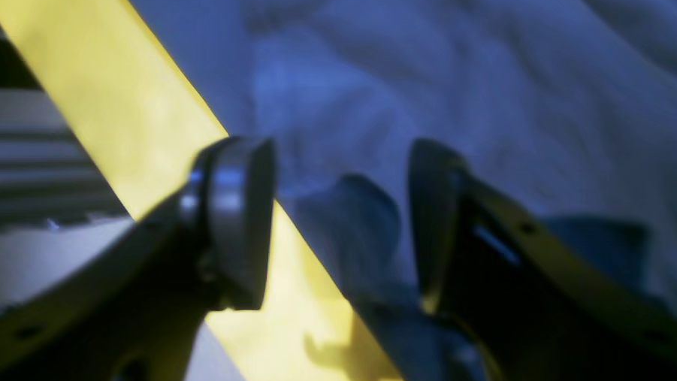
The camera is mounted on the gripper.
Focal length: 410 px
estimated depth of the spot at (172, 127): 22.0 centimetres
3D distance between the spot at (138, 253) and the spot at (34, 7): 26.3 centimetres
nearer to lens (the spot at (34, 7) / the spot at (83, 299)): the spot at (83, 299)
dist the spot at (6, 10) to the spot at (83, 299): 29.2 centimetres
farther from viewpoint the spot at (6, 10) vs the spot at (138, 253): the spot at (6, 10)
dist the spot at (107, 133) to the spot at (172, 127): 4.6 centimetres
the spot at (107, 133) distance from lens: 23.5 centimetres
